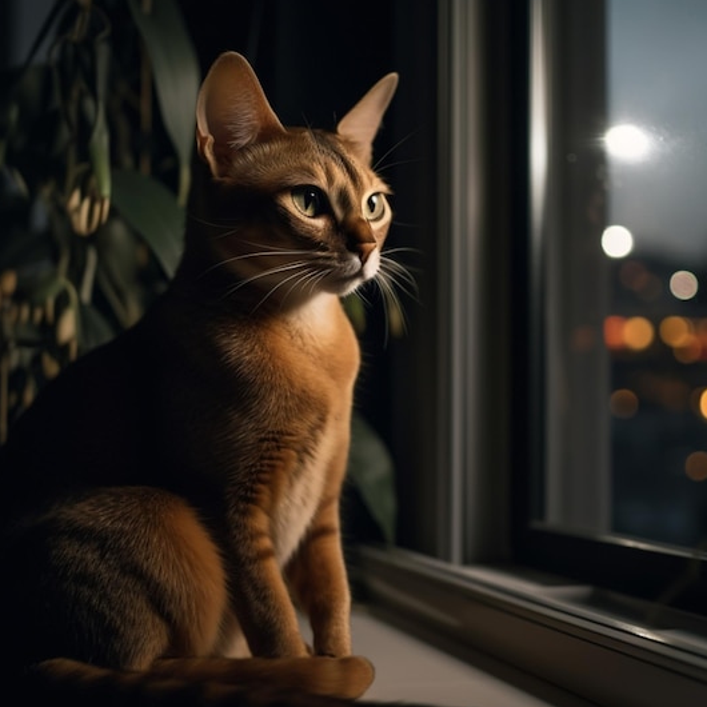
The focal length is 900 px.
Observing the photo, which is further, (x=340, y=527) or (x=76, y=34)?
(x=76, y=34)

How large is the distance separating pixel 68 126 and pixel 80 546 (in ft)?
2.19

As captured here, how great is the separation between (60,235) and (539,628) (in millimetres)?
828

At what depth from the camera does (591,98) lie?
117cm

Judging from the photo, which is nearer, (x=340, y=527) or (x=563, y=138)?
(x=340, y=527)

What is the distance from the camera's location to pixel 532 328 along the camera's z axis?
1126mm

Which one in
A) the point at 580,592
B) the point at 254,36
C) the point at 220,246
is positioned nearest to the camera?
the point at 220,246

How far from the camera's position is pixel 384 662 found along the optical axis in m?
0.86

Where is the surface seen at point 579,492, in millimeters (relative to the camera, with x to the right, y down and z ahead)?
(314, 194, 1256)

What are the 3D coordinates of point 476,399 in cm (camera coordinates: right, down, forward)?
(15, 6, 112)

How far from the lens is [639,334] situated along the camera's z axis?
1243 mm

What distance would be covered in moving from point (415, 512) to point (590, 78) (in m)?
0.61

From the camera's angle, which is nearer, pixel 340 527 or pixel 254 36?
pixel 340 527

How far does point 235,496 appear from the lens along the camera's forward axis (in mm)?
742

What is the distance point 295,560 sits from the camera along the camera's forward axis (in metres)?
0.84

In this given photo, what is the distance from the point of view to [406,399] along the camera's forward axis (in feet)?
3.91

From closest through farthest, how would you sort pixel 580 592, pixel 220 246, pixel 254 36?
pixel 220 246
pixel 580 592
pixel 254 36

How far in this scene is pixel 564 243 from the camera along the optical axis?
3.97 ft

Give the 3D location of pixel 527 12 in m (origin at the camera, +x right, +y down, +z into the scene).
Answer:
(0.21, -0.42, 1.12)

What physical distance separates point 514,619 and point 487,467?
1.00 feet

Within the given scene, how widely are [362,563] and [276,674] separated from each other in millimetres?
508

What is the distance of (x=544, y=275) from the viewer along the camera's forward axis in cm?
115

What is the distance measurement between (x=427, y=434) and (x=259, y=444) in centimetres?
44
